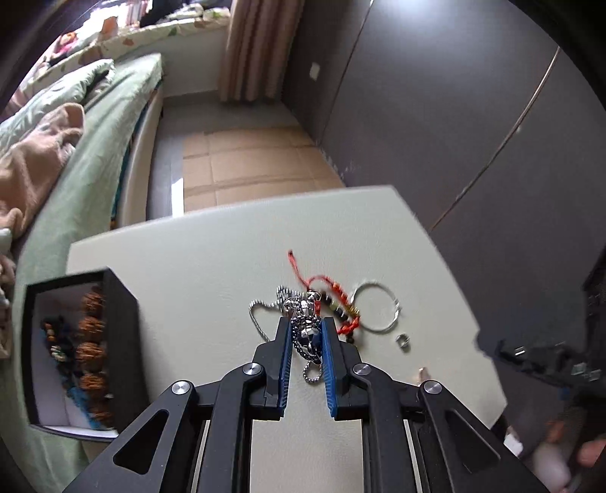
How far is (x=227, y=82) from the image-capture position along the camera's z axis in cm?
103.8

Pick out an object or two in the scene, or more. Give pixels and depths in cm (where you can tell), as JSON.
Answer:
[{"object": "hoop", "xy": [376, 308]}, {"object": "white table", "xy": [212, 265], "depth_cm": 20.2}, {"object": "red beaded bracelet", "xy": [337, 303]}, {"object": "black box", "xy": [121, 341], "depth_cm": 11.4}, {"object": "small ring", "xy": [402, 339]}, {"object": "silver ball-chain necklace", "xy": [308, 338]}]

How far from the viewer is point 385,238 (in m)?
0.266

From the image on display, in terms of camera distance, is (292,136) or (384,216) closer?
(384,216)

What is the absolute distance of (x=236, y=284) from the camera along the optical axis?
199 millimetres

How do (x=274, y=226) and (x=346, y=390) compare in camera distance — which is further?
(x=274, y=226)

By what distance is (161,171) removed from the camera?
0.832 metres

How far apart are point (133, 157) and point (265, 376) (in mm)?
722

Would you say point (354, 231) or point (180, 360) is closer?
point (180, 360)

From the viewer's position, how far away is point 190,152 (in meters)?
0.930

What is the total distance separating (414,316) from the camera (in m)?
0.222

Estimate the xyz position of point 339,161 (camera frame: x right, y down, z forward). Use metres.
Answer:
(0.159, -0.472, 1.003)

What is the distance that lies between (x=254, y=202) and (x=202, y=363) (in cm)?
17.4

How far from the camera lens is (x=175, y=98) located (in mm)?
1083

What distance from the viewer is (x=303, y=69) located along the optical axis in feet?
3.377

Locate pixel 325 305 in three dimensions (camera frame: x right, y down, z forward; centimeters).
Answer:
(1.9, 3.7, 20.6)

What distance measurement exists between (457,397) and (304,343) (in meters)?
0.204

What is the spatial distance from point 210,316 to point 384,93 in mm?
873
